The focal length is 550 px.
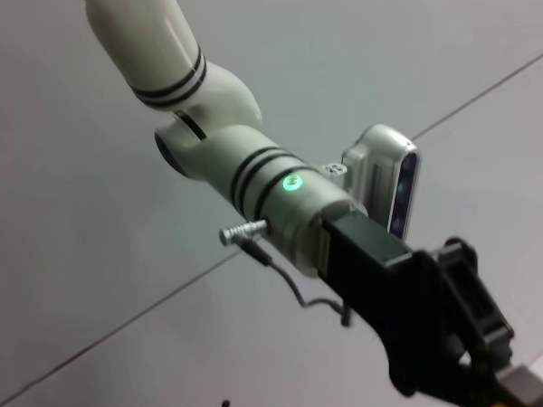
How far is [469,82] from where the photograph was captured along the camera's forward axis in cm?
69.8

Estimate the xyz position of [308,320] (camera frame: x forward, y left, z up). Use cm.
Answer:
(67.6, -4.5, -14.5)

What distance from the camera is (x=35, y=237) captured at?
1.815 feet

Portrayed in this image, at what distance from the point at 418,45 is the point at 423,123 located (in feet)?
0.308

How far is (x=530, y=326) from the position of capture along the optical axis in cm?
79.5

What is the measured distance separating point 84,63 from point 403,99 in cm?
36.7

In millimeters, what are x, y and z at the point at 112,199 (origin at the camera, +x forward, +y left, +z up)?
(575, 166, 4)

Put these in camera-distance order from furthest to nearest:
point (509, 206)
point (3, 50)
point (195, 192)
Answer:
point (509, 206), point (195, 192), point (3, 50)

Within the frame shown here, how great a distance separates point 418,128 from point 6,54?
0.463 meters

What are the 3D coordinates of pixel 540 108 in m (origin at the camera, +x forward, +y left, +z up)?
(0.744, -0.363, 0.129)

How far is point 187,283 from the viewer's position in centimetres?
61.7

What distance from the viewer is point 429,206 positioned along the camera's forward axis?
706 mm

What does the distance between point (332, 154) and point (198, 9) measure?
0.724 ft

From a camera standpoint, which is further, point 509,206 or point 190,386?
point 509,206

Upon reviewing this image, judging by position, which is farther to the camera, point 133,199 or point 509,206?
point 509,206

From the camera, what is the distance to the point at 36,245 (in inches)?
21.84

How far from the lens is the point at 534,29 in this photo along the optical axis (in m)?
0.723

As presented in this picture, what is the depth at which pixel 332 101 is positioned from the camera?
0.641 meters

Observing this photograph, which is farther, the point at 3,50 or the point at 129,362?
the point at 129,362

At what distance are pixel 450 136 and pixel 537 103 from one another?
144 millimetres

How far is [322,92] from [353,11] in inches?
3.88

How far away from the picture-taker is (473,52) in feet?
2.275

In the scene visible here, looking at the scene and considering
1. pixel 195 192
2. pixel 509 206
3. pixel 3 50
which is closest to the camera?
pixel 3 50
